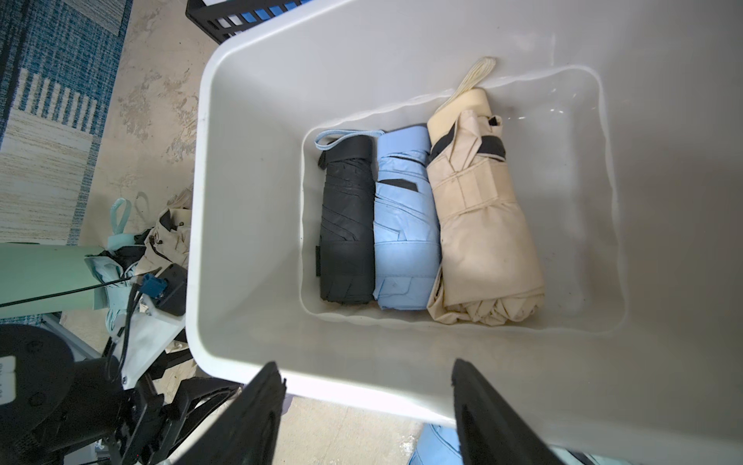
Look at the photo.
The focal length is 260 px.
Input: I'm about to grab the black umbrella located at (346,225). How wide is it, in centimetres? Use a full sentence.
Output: Edge to edge, the black umbrella located at (346,225) spans 5.4 cm.
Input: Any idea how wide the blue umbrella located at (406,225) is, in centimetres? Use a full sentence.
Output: The blue umbrella located at (406,225) is roughly 5.8 cm across.
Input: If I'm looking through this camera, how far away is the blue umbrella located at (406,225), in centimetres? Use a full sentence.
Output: The distance from the camera to the blue umbrella located at (406,225) is 23.1 cm.
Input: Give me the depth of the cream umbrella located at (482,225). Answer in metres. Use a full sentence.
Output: From the lens, the cream umbrella located at (482,225) is about 0.196 m away.
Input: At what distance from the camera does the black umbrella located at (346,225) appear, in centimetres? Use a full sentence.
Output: The depth of the black umbrella located at (346,225) is 25.8 cm.
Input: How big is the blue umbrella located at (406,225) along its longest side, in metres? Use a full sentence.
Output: Physically, the blue umbrella located at (406,225) is about 0.159 m in length.
